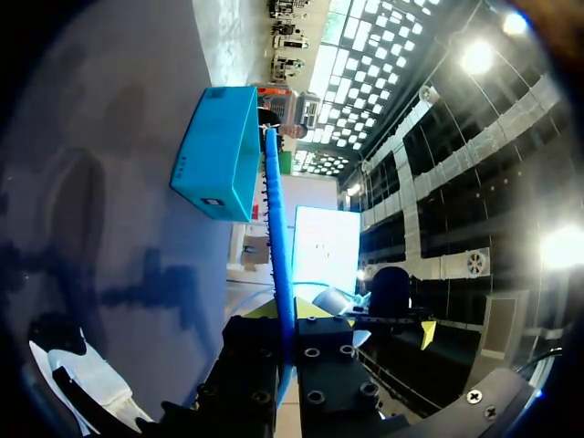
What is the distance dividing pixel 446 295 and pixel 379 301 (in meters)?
4.952

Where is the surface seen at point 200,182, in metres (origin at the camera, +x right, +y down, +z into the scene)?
(-0.178, -0.080, 0.347)

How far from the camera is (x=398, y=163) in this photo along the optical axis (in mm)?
5214

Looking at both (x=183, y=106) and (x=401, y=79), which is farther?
(x=401, y=79)

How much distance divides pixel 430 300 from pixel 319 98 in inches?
202.51

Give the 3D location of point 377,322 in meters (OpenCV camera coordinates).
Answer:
(0.130, 0.148, 0.241)

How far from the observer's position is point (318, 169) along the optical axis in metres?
7.903

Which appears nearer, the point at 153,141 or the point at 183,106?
the point at 153,141

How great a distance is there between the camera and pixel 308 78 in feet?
15.846

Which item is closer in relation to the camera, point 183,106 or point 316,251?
point 183,106

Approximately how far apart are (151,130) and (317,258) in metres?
1.670

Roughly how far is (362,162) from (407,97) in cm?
340.7

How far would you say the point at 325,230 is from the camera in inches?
70.79

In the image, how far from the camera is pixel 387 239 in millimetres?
5644

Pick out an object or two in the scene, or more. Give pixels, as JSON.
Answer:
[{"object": "insole", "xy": [276, 229]}]

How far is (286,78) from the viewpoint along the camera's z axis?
4.874 metres

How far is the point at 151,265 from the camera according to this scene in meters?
0.290

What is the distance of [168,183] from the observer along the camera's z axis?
333 millimetres
